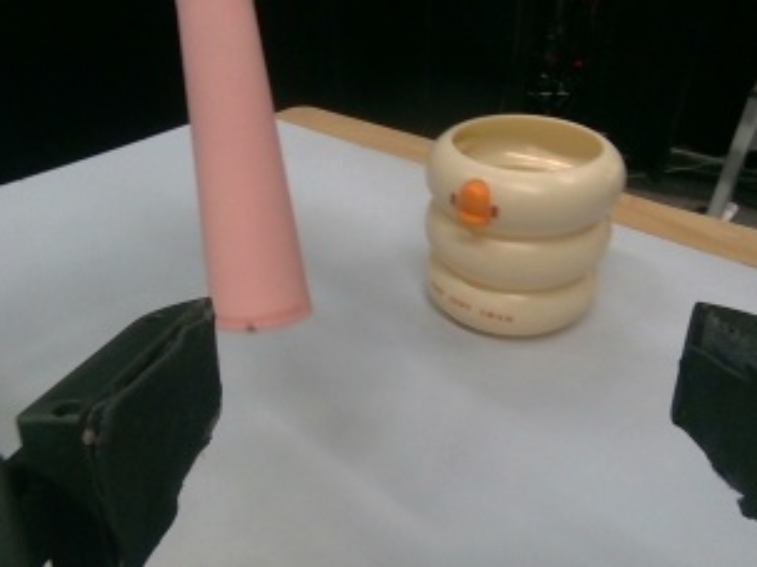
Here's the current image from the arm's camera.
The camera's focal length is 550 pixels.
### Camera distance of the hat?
no hat in view

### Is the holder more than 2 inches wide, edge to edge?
yes

